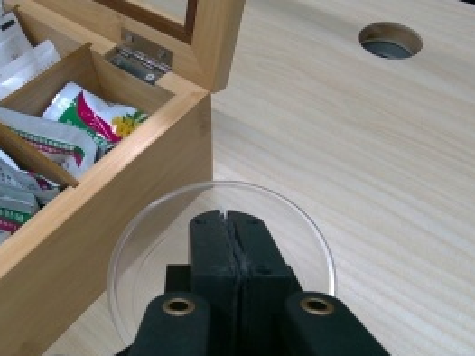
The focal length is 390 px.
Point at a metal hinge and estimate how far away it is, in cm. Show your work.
Location: (139, 58)
Edge pixels: (134, 75), (151, 41)
Size in the image = √((151 - 134)² + (75 - 41)²) = 38 px
Actual size ≈ 2.0 cm
Distance = focal length × actual size / size in the image = 390 × 2.0 / 38 = 20.5 cm
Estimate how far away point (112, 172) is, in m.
0.171
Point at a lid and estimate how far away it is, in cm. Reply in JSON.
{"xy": [190, 26], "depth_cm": 18.6}
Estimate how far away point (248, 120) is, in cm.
28.5
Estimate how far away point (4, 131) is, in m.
0.187
